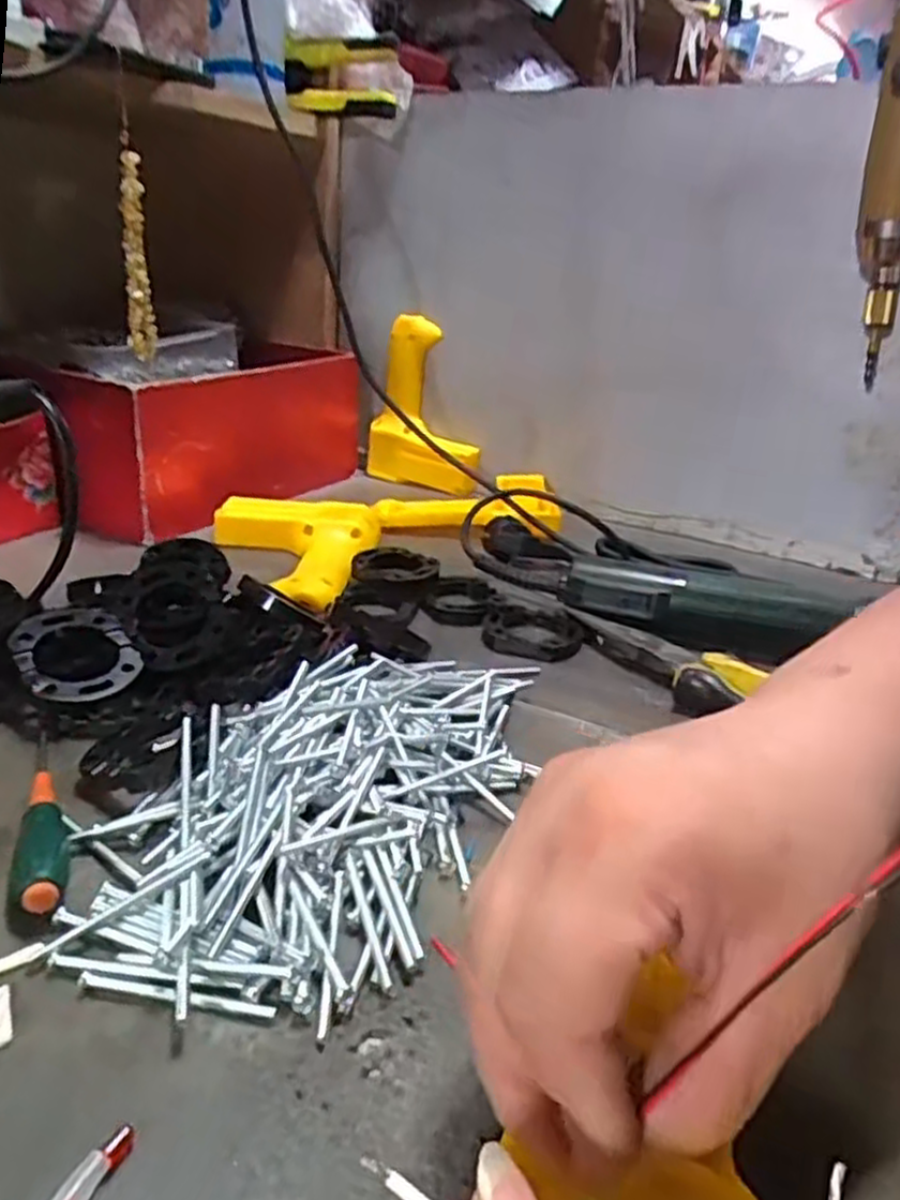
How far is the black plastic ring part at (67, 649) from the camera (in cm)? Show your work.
Edges: (11, 655), (141, 655)
Actual size across the view ~ 6.1 cm
Size in the image = 141 - 11 = 130 px
Focal length ~ 820 px
Distance = focal length * actual size / size in the image = 820 * 6.1 / 130 = 38.5 cm
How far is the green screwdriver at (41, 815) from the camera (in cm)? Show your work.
Edges: (46, 739), (8, 907)
Actual size across the view ~ 6.6 cm
Size in the image = sqrt((46 - 8)**2 + (907 - 739)**2) = 172 px
Distance = focal length * actual size / size in the image = 820 * 6.6 / 172 = 31.5 cm
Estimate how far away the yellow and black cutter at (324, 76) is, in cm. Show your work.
Edges: (285, 59), (396, 59)
Actual size across the view ~ 9.0 cm
Size in the image = 396 - 285 = 111 px
Distance = focal length * actual size / size in the image = 820 * 9.0 / 111 = 66.5 cm
